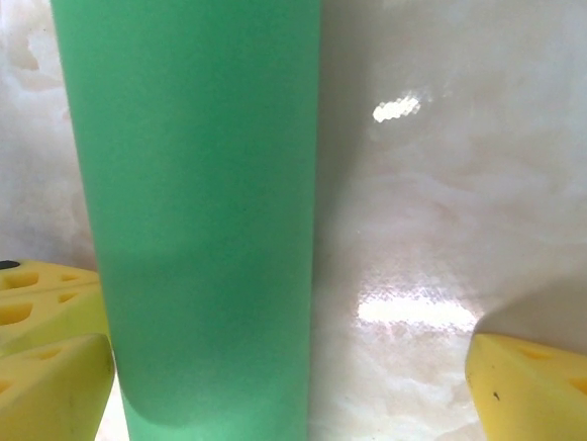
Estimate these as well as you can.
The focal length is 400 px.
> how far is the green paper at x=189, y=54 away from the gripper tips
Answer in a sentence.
The green paper at x=189, y=54 sits 69 mm from the gripper's fingertips.
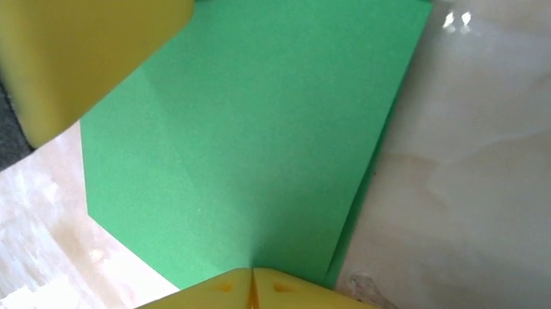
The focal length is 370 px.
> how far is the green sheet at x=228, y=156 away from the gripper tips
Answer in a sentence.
The green sheet at x=228, y=156 sits 35 mm from the gripper's fingertips.
